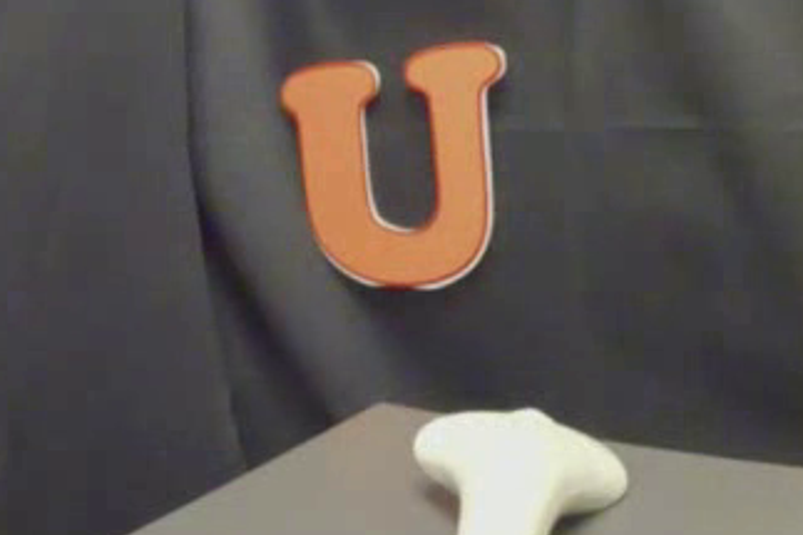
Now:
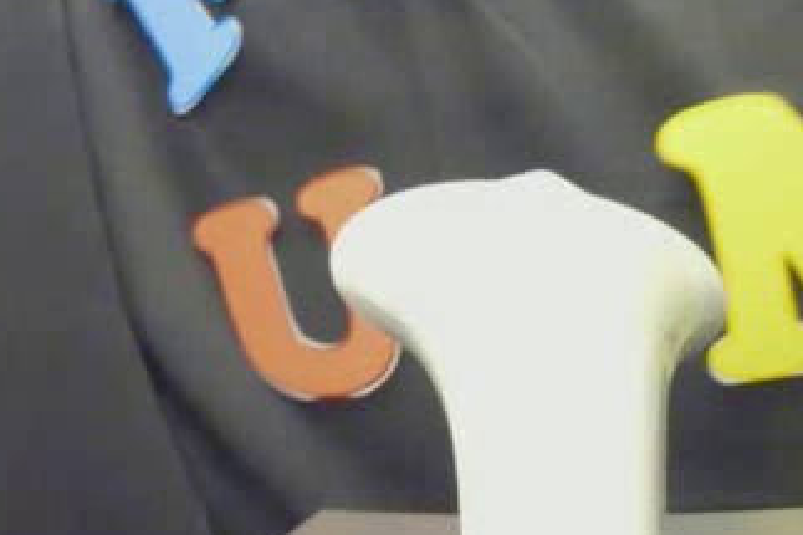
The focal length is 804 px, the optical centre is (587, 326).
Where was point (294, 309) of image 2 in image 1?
[376, 185]
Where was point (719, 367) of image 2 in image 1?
out of view
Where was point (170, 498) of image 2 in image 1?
[195, 373]
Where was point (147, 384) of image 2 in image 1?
[194, 251]
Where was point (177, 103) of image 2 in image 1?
out of view
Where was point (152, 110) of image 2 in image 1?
out of view
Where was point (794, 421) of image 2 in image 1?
out of view
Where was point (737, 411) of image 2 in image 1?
out of view
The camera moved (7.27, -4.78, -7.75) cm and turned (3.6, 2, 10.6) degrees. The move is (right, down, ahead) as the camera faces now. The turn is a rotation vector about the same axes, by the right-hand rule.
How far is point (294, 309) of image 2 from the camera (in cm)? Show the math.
In image 1: (376, 185)
Lens distortion: too large to triangulate
Depth by eye ≈ 90.6 cm
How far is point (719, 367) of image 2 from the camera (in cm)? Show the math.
In image 1: out of view, so can't triangulate
Depth by eye ≈ 77.8 cm
